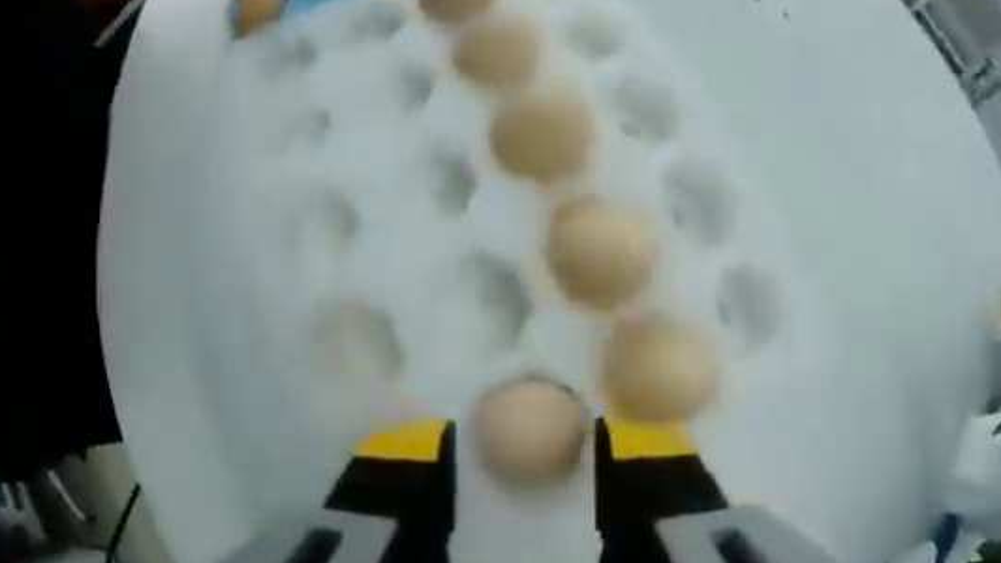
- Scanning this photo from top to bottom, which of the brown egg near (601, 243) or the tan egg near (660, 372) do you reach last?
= the tan egg
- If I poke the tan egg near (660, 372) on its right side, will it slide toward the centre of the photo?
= yes
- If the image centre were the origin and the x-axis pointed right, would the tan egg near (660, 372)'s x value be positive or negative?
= positive
